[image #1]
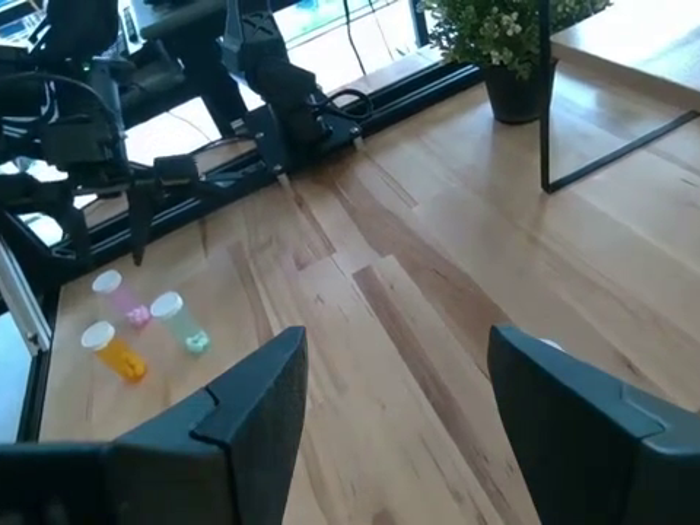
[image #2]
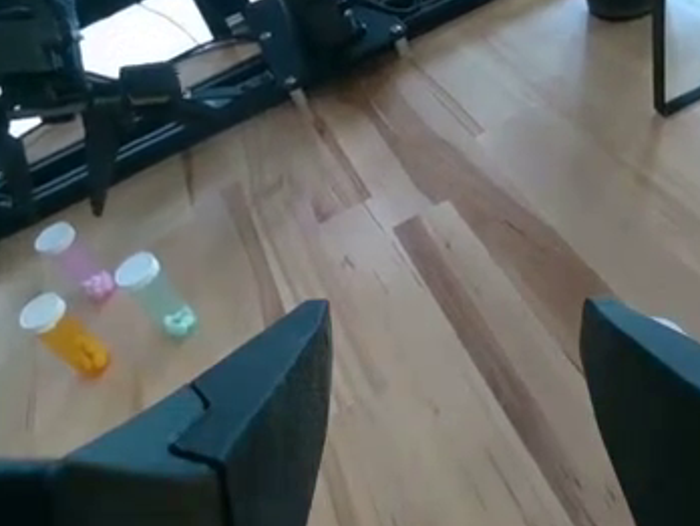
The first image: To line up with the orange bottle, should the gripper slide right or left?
left
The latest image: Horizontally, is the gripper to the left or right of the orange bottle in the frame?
right
